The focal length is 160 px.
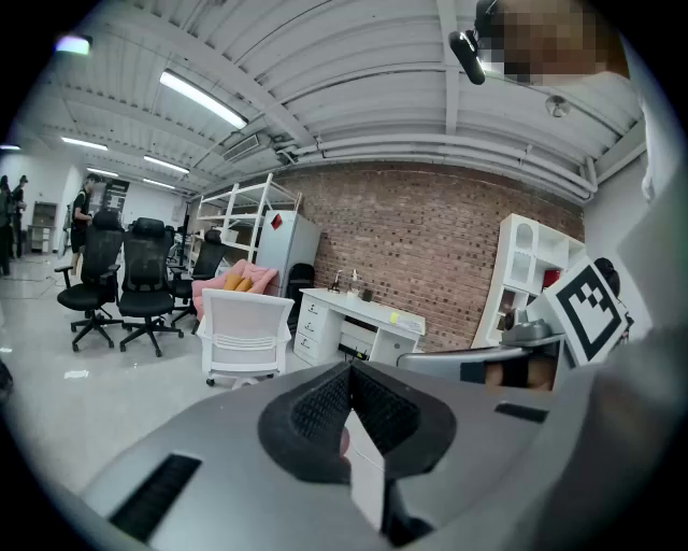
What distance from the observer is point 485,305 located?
1.354 meters

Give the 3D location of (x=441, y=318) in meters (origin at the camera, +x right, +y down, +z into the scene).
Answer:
(1.000, 0.430, 1.553)

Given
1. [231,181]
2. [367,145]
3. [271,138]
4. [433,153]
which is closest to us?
[433,153]

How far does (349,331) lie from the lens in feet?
6.110

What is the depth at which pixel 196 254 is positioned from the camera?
10.045ft

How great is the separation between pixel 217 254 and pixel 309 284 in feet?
4.161

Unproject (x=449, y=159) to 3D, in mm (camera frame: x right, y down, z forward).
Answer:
(1127, -1293, 1364)

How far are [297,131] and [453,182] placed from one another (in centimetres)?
214.8

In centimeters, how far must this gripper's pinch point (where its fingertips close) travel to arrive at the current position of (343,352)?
204.6

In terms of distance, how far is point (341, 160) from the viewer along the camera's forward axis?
81.91 inches

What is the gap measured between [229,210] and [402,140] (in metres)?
2.673

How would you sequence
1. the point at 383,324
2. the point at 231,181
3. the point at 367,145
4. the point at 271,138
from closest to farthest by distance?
the point at 383,324, the point at 367,145, the point at 271,138, the point at 231,181

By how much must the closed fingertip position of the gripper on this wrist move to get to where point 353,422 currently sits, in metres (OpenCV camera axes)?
(0.037, 1.019, 0.851)

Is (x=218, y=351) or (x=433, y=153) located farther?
(x=433, y=153)

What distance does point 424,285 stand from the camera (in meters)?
1.644

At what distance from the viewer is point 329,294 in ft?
5.741

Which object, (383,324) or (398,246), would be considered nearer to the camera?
(383,324)

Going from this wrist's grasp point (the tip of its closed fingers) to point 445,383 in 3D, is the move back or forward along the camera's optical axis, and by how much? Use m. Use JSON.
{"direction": "back", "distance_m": 0.047}

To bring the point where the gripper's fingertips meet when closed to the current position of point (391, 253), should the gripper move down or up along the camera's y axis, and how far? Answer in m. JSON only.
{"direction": "up", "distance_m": 0.330}

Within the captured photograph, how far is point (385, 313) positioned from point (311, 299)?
0.730 m

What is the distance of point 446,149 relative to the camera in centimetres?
127.7

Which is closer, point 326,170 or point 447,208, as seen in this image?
point 447,208

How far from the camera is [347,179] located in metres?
2.057

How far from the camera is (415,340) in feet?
3.712

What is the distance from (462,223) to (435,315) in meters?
1.037

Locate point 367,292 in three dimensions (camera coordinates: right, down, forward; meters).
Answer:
(0.222, 0.162, 1.767)

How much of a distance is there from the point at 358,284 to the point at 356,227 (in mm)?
721
